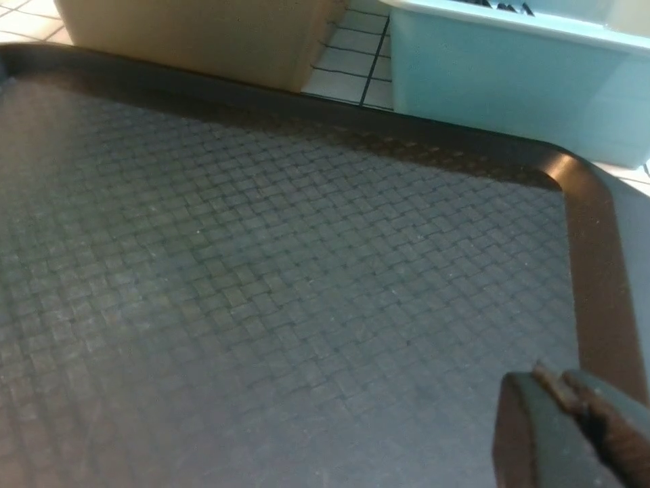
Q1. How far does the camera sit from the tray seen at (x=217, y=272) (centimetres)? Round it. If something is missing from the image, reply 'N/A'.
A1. 30 cm.

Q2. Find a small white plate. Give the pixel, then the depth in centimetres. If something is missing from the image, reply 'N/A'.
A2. N/A

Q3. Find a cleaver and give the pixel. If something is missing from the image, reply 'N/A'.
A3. N/A

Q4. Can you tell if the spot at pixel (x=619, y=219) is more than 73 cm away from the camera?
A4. No.

